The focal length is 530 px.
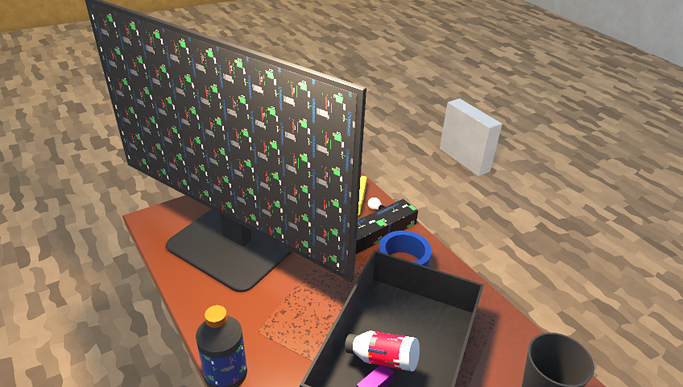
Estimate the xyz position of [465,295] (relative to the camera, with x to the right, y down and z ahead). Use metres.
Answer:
(0.218, 0.179, 0.932)

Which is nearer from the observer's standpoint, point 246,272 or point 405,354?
point 405,354

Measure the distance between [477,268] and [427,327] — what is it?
3.490ft

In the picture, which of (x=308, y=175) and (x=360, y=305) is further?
(x=360, y=305)

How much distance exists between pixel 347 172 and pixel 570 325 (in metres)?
1.305

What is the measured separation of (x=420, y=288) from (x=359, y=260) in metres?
0.143

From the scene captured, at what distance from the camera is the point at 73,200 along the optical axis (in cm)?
216.1

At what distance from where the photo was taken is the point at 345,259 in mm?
870

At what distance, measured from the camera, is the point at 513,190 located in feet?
7.570

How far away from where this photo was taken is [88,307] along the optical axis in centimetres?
173.1

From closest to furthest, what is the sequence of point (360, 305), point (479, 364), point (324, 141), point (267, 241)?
point (324, 141) → point (479, 364) → point (360, 305) → point (267, 241)

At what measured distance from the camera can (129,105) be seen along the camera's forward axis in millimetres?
1015

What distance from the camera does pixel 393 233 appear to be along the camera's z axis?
1043 mm

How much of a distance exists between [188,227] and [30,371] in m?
0.863

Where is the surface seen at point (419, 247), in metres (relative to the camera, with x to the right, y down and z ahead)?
(0.152, 0.105, 1.039)

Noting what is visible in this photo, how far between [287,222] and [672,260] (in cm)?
173.0

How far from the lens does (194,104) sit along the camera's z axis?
895mm

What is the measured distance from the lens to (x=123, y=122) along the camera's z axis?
105.9cm

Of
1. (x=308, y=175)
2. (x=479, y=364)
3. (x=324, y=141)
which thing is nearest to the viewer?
(x=324, y=141)

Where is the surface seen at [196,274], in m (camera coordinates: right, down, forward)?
(-0.276, 0.154, 1.006)

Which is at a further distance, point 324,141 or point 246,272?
point 246,272

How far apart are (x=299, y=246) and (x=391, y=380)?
26.9 cm

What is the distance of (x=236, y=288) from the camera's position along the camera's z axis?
0.970 m
